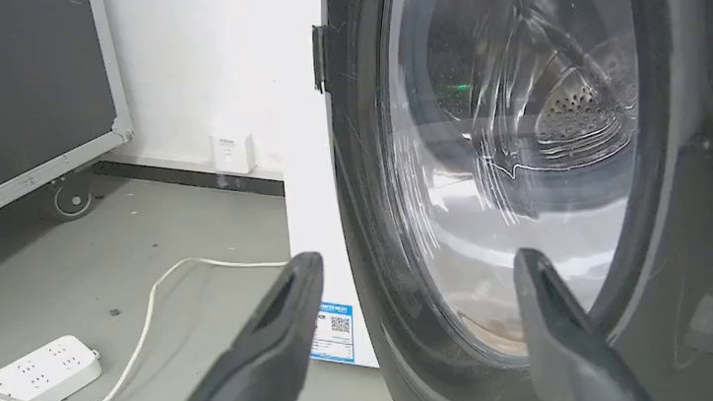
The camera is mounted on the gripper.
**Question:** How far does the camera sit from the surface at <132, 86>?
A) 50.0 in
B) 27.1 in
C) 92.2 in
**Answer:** A

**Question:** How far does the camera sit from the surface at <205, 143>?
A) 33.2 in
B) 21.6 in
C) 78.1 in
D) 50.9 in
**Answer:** D

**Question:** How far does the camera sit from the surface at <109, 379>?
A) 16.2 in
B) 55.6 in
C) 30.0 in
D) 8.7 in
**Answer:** C

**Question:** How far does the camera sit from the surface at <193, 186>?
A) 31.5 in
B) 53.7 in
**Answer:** B

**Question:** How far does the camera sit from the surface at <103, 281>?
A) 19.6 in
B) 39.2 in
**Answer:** B

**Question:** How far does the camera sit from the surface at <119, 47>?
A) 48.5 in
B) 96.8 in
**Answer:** A

